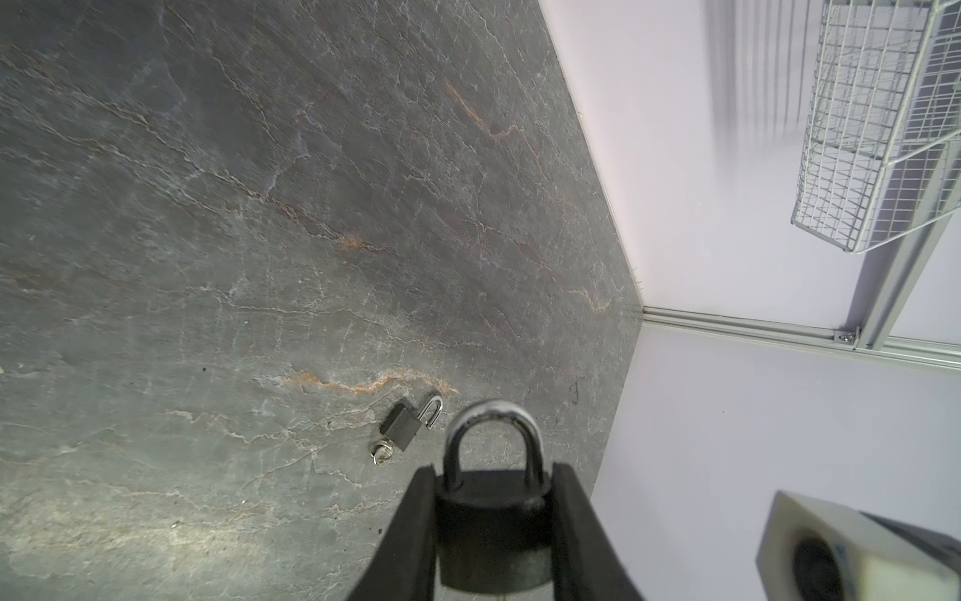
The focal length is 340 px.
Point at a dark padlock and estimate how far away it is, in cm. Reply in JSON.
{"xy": [492, 506], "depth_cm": 7.8}
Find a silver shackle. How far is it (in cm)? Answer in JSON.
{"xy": [498, 409], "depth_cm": 8.6}
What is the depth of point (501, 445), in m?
0.44
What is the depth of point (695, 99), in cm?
45.5
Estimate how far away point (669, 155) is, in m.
0.53
